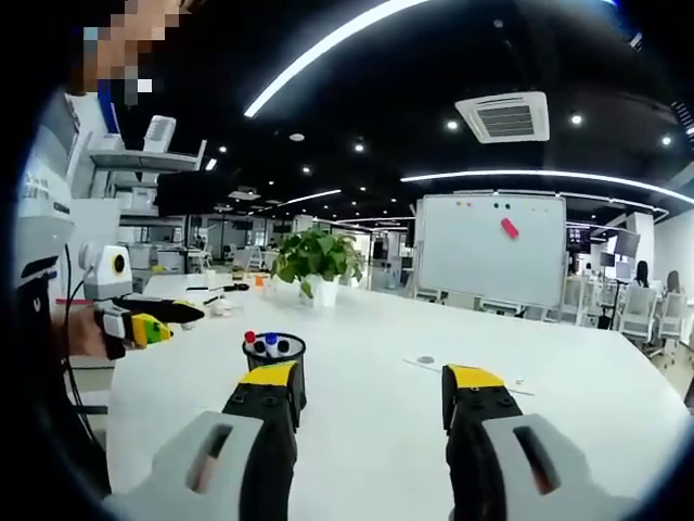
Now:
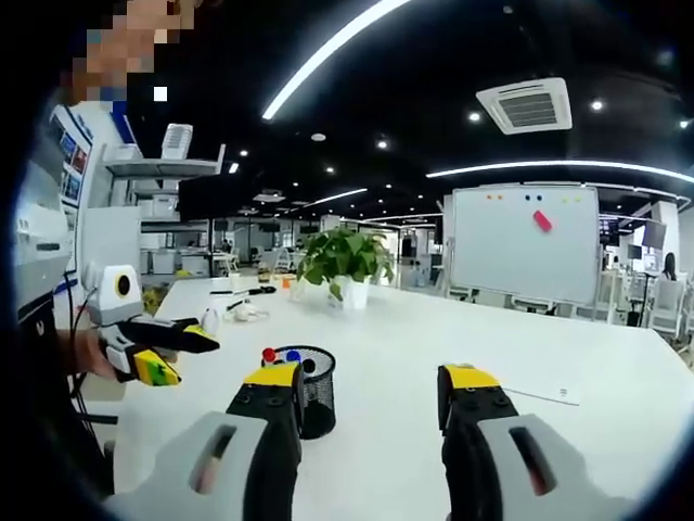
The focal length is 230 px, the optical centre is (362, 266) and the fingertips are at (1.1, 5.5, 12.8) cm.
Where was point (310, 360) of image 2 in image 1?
[284, 342]
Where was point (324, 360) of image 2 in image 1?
[296, 345]
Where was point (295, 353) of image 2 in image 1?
[273, 336]
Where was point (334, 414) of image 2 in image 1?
[306, 394]
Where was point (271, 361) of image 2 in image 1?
[251, 343]
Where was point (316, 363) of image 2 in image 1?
[289, 345]
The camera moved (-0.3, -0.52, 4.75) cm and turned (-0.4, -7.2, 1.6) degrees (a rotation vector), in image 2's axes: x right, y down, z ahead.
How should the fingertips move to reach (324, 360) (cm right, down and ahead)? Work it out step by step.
Match in image 1: (296, 345)
Lens distortion: small
Without the rotation = (296, 345) rotated by (0.4, 7.2, -1.6) degrees = (329, 342)
Disparity in y = 342 - 360 = -18 px
Pixels from centre = 342 - 266 = 76 px
Depth = (focal length × move down - pixels from centre × move ahead) / disparity = (230 × (-0.52) - 76 × 4.75) / (-18) = (-119.6 - 361) / (-18) = -480.6 / (-18) = 26.7 cm
Right of the camera ≈ -4.8 cm
Down from the camera ≈ 11.8 cm
Offset = (right, down, depth) - fingertips = (-4.8, 11.8, 26.7) - (1.1, 5.5, 12.8) = (-5.9, 6.3, 13.9) cm
Would the fingertips close on that exact spot? no
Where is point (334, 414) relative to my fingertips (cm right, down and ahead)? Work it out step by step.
Match in image 1: (306, 394)
Lens distortion: too large to triangulate
Estimated depth ≈ 25.5 cm
Right of the camera ≈ -3.7 cm
Down from the camera ≈ 19.4 cm
Offset = (right, down, depth) - fingertips = (-3.7, 19.4, 25.5) - (1.1, 5.5, 12.8) = (-4.8, 13.9, 12.7) cm
Would the fingertips close on that exact spot? no
